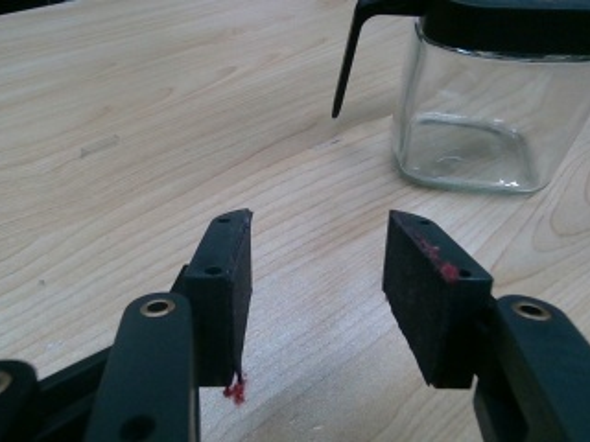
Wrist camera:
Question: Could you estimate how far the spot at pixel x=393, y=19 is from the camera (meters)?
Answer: Approximately 0.35 meters.

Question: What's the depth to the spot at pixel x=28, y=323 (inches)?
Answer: Approximately 5 inches.

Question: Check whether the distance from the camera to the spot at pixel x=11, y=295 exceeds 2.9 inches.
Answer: Yes.

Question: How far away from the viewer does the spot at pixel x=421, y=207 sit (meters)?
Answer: Approximately 0.18 meters.

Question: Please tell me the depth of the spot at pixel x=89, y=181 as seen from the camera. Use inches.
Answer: Approximately 8 inches.

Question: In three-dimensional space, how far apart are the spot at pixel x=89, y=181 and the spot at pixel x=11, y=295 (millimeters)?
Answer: Approximately 68 millimeters.

